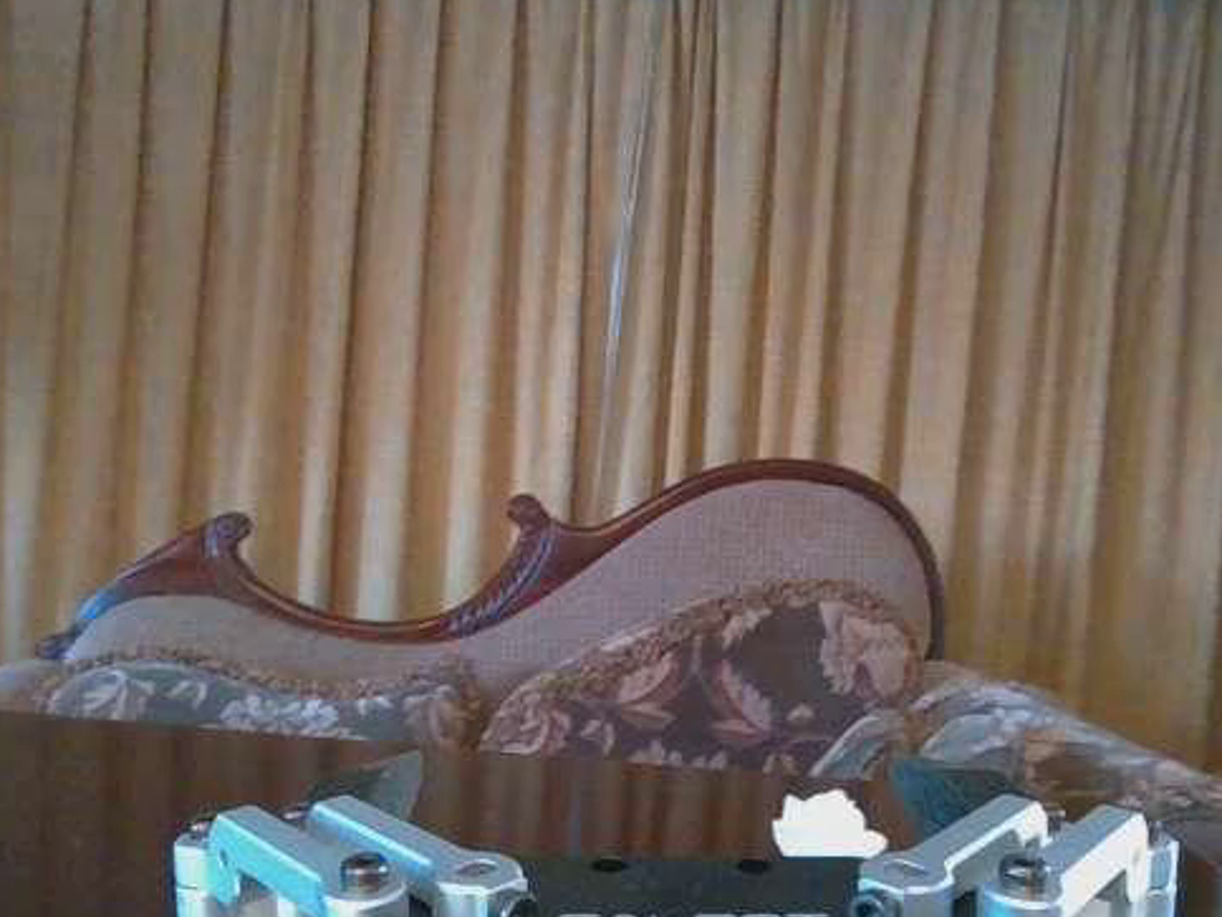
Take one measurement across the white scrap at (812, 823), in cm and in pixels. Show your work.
Real size ≈ 4.7 cm
Endpoints: (773, 823), (867, 823)
Size in the image = 867 − 773 = 94 px
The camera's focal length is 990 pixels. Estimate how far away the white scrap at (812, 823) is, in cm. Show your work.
Distance = focal length × real size / size in the image = 990 × 4.7 / 94 = 49.5 cm
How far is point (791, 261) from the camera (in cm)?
240.5
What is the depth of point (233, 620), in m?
1.83
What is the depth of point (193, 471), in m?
2.39
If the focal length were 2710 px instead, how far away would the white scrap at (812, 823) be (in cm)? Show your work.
Distance = focal length × real size / size in the image = 2710 × 4.7 / 94 = 135.5 cm
